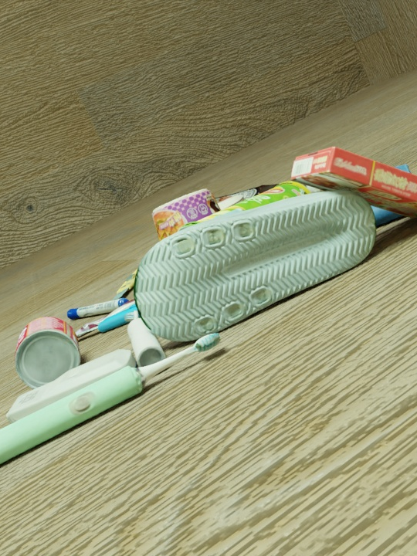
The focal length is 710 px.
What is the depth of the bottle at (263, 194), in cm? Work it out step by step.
Edge pixels: (217, 209), (314, 186)
Real span ≈ 16.3 cm
Apparent span = sqrt((314 - 217)^2 + (209 - 186)^2) = 100 px
Distance from the camera = focal length * real span / apparent span = 710 * 16.3 / 100 = 115.7 cm
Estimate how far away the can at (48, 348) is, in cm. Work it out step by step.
Edge pixels: (42, 316), (42, 385)
Real span ≈ 7.4 cm
Apparent span = 385 - 316 = 69 px
Distance from the camera = focal length * real span / apparent span = 710 * 7.4 / 69 = 76.1 cm
